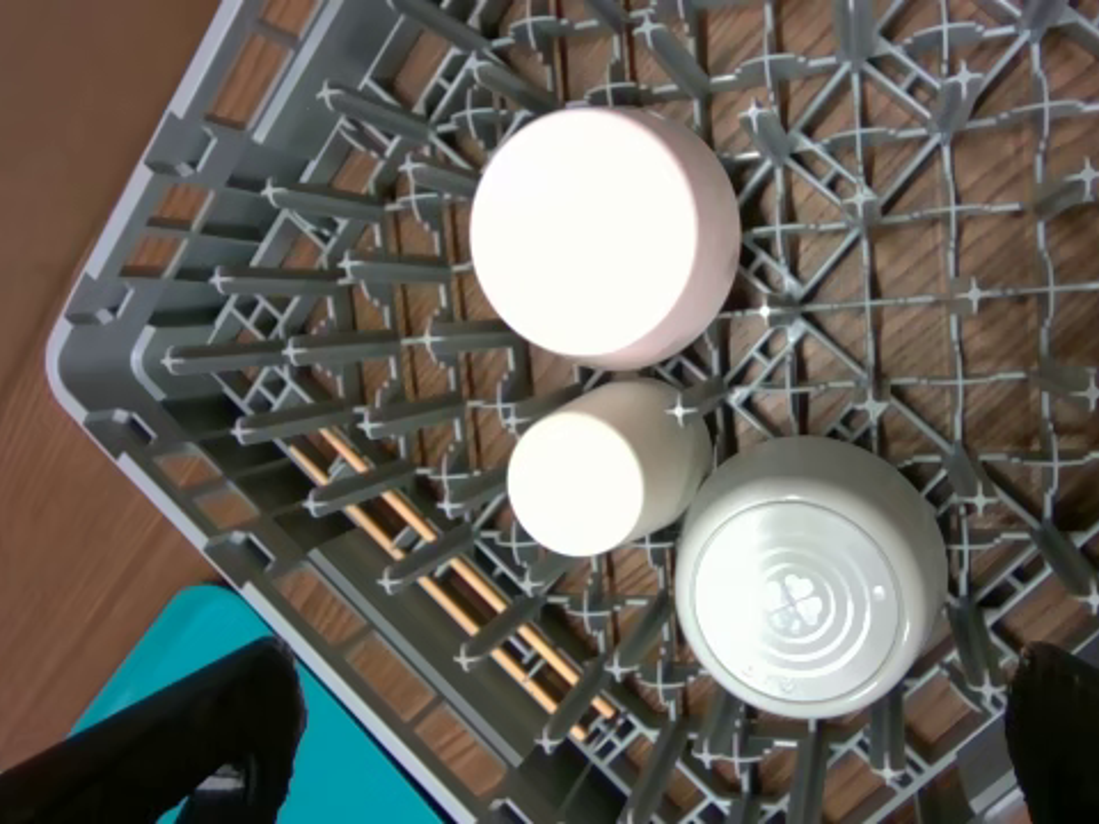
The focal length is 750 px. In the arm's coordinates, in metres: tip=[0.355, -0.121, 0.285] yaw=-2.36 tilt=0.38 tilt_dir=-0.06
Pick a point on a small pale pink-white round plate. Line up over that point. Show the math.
Small pale pink-white round plate: pixel (607, 230)
Spot straight below the gripper: (803, 399)
Gap right in the picture ≈ -0.074 m
Gap up in the picture ≈ 0.076 m
Picture right, in the arm's axes = (cos(yaw), sin(yaw)) = (cos(-2.36), sin(-2.36)) = (-0.710, -0.704)
Picture up, in the arm's axes = (-sin(yaw), cos(yaw)) = (0.704, -0.710)
Move = gap right × picture right + gap up × picture up = -0.074 × (-0.710, -0.704) + 0.076 × (0.704, -0.710) = (0.106, -0.002) m
New position = tip + move = (0.355, -0.121) + (0.106, -0.002) = (0.461, -0.123) m
Distance to move = √(0.106² + (-0.002)²) = 0.106 m
Lined up before moving (within 0.02 m)? 0.106 ≥ 0.02, so no
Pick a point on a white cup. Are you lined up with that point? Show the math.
White cup: pixel (596, 468)
Spot straight below the gripper: (803, 399)
Gap right in the picture ≈ -0.072 m
Gap up in the picture ≈ -0.016 m
Picture right, in the arm's axes = (cos(yaw), sin(yaw)) = (cos(-2.36), sin(-2.36)) = (-0.710, -0.704)
Picture up, in the arm's axes = (-sin(yaw), cos(yaw)) = (0.704, -0.710)
Move = gap right × picture right + gap up × picture up = -0.072 × (-0.710, -0.704) + (-0.016) × (0.704, -0.710) = (0.040, 0.062) m
New position = tip + move = (0.355, -0.121) + (0.040, 0.062) = (0.395, -0.059) m
Distance to move = √(0.040² + 0.062²) = 0.074 m
Lined up (within 0.02 m)? 0.074 ≥ 0.02, so no
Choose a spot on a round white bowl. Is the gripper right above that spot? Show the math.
Round white bowl: pixel (807, 600)
Spot straight below the gripper: (803, 399)
Gap right in the picture ≈ 0.009 m
Gap up in the picture ≈ -0.066 m
Picture right, in the arm's axes = (cos(yaw), sin(yaw)) = (cos(-2.36), sin(-2.36)) = (-0.710, -0.704)
Picture up, in the arm's axes = (-sin(yaw), cos(yaw)) = (0.704, -0.710)
Move = gap right × picture right + gap up × picture up = 0.009 × (-0.710, -0.704) + (-0.066) × (0.704, -0.710) = (-0.053, 0.041) m
New position = tip + move = (0.355, -0.121) + (-0.053, 0.041) = (0.302, -0.080) m
Distance to move = √((-0.053)² + 0.041²) = 0.067 m
Lined up (within 0.02 m)? 0.067 ≥ 0.02, so no
